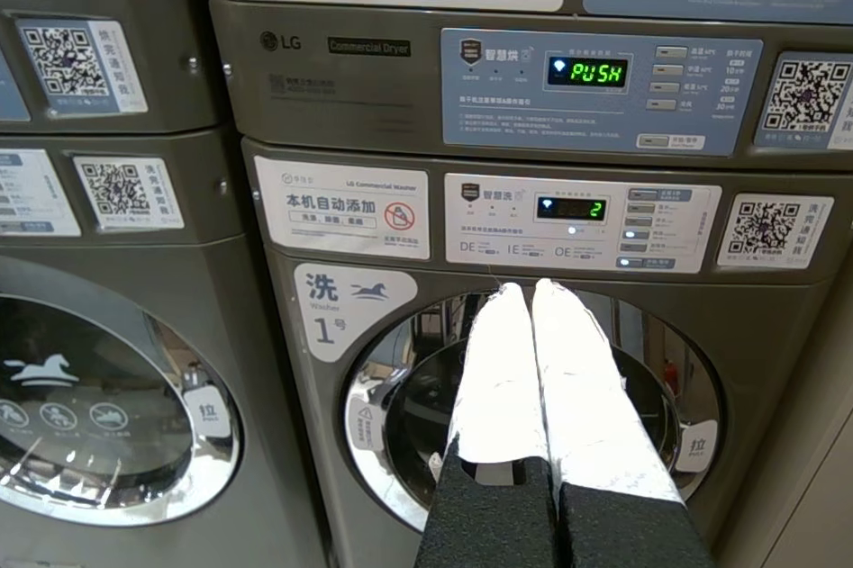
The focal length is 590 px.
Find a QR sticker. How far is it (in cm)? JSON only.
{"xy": [129, 187], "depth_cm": 65.7}
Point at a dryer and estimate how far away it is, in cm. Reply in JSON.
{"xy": [104, 446], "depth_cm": 93.1}
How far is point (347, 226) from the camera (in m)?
0.65
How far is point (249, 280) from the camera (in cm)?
76.1
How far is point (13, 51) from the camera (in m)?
0.56
